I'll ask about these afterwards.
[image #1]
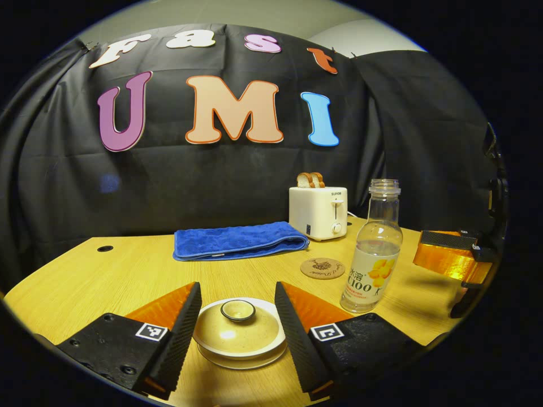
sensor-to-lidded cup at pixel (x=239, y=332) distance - 96 millimeters
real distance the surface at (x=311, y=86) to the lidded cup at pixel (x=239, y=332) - 942 millimeters
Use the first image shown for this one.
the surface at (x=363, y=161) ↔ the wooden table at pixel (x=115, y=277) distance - 1030 millimeters
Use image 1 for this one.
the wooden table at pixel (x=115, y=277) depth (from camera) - 235 millimeters
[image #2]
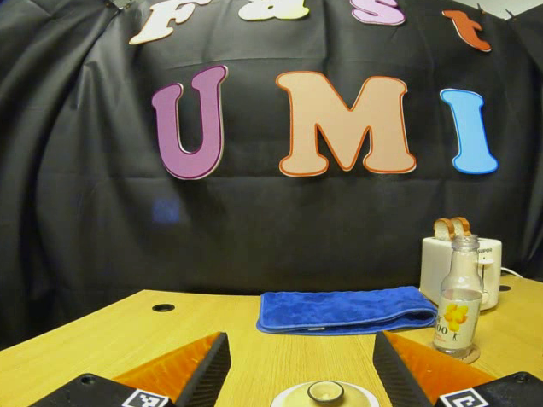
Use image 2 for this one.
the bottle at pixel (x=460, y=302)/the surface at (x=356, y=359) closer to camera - the bottle at pixel (x=460, y=302)
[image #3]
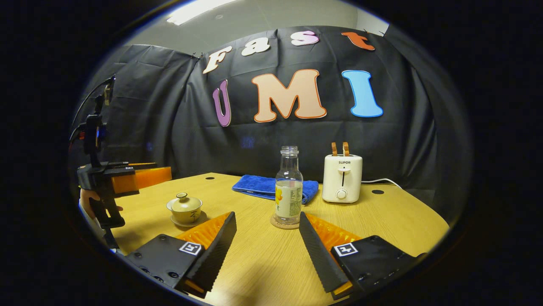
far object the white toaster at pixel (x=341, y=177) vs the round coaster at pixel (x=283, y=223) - the white toaster
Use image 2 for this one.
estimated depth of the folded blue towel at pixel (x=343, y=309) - 472 millimeters
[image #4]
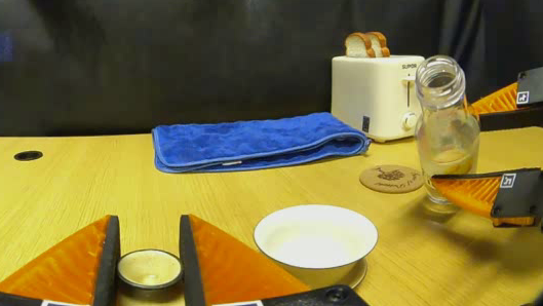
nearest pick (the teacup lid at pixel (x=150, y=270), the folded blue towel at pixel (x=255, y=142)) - the teacup lid
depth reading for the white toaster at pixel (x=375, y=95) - 576 millimeters
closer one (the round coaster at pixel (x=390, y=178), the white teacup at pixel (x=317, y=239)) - the white teacup
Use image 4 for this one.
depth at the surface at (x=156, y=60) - 611 millimeters
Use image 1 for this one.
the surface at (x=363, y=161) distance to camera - 789 millimeters
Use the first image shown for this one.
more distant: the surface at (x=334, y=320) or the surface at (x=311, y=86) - the surface at (x=311, y=86)
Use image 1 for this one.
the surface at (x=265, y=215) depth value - 677 millimeters
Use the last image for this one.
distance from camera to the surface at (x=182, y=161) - 489 millimeters
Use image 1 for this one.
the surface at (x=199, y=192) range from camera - 574 millimeters
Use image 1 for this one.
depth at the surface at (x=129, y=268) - 289 millimeters
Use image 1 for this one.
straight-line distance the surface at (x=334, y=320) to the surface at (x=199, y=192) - 582 millimeters
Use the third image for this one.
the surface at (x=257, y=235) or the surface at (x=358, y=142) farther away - the surface at (x=358, y=142)
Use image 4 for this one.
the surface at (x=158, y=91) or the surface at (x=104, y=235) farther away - the surface at (x=158, y=91)
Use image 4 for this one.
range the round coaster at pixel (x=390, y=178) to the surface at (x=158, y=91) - 490 millimeters
